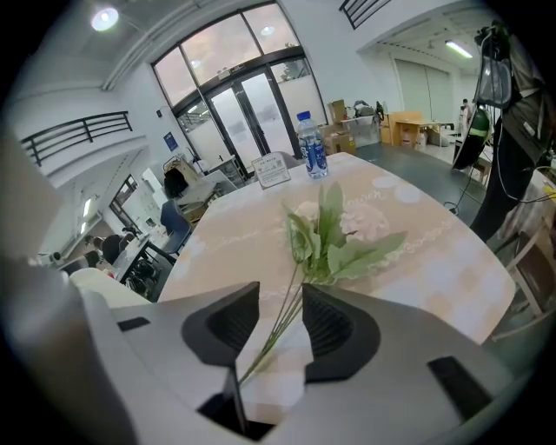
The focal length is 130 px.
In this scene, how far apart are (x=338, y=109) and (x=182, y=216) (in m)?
3.302

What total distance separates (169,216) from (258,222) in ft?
5.225

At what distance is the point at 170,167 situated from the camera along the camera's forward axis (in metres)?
2.702

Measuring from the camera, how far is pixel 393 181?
27.3 centimetres

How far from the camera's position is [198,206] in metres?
2.266

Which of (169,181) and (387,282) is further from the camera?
(169,181)

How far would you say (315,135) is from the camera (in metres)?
0.343

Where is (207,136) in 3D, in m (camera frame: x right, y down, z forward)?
(-1.909, -2.133, 2.871)

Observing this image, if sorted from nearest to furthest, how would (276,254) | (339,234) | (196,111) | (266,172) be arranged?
(339,234)
(276,254)
(266,172)
(196,111)

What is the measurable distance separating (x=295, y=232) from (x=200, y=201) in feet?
8.334

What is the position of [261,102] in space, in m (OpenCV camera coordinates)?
(-0.445, -2.756, 2.506)

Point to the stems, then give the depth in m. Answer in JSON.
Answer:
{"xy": [294, 300], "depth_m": 0.165}

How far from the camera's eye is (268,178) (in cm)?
49.3

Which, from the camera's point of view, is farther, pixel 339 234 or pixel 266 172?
pixel 266 172

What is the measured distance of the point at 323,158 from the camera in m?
0.387

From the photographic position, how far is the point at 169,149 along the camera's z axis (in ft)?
8.566

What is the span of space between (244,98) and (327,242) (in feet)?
12.363

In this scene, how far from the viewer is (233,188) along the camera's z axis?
309.5 cm
